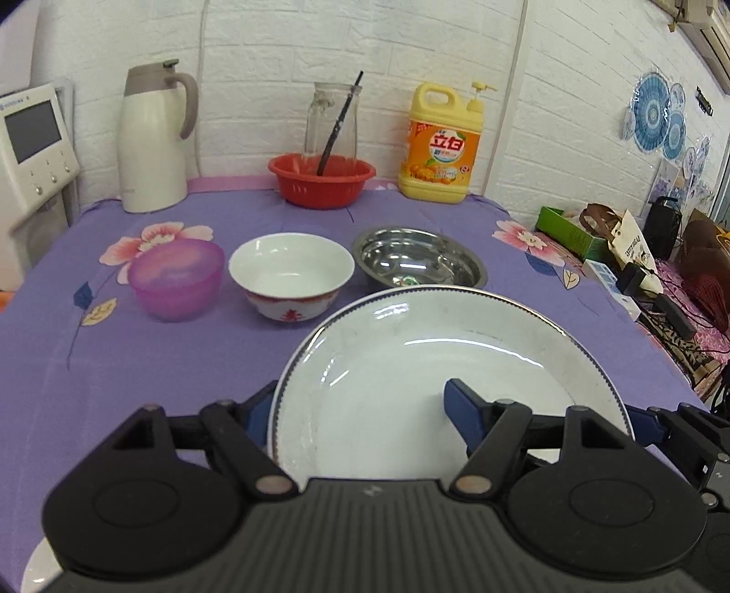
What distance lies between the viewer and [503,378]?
0.573ft

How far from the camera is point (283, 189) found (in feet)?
1.733

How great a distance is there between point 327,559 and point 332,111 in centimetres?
55.0

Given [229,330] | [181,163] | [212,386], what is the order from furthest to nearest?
[181,163] > [229,330] > [212,386]

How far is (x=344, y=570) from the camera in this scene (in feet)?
0.128

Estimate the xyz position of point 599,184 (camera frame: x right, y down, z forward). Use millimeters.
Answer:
(726, -387, 886)

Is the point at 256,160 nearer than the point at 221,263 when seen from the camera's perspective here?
No

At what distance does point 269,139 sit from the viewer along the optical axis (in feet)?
1.934

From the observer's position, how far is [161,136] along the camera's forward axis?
0.414 metres

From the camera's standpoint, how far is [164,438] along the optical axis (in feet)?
0.233

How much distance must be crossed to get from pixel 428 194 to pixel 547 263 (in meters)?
0.274

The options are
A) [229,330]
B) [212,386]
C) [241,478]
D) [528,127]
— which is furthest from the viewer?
[528,127]

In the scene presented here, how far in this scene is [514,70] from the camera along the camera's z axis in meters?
0.607

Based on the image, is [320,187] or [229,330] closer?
[229,330]

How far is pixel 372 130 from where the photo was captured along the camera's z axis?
63.8 centimetres

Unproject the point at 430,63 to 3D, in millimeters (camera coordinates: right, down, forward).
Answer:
(113, -499, 572)

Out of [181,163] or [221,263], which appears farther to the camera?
[181,163]

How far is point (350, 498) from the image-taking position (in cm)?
5.6

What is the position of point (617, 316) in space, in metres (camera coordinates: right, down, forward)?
(0.355, 0.020, 0.409)

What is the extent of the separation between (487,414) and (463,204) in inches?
25.27

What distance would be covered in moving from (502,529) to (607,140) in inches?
45.49

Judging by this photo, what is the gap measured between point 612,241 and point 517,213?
0.283m

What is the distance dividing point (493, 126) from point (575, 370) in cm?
71.9
